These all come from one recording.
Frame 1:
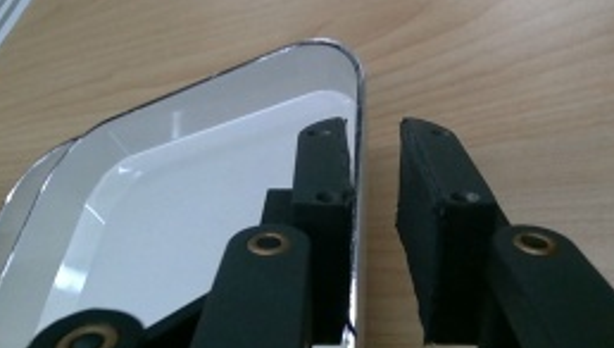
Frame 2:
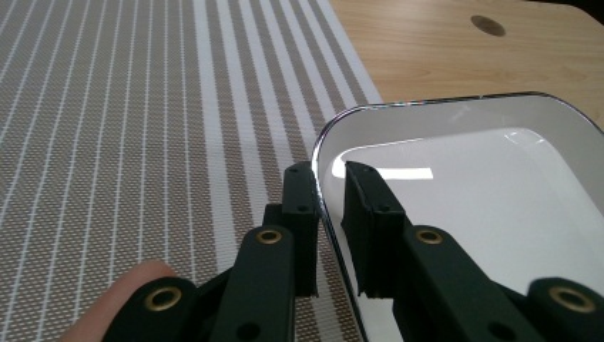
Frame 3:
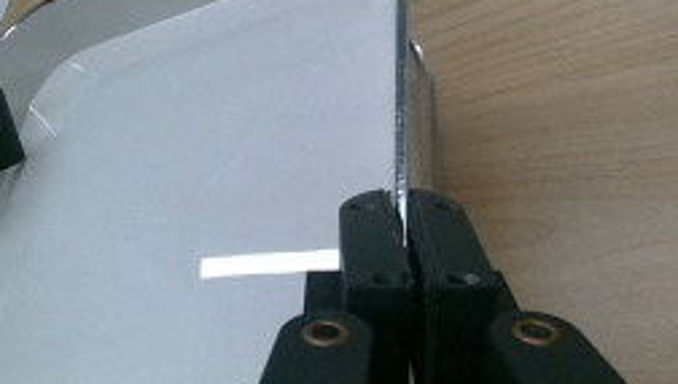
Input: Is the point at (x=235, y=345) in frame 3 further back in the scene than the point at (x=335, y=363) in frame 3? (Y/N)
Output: Y
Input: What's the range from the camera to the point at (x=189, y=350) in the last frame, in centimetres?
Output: about 14.0 cm
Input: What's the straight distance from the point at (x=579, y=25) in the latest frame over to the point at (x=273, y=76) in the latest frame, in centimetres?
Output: about 9.6 cm
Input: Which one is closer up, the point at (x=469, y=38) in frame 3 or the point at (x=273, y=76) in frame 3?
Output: the point at (x=273, y=76) in frame 3
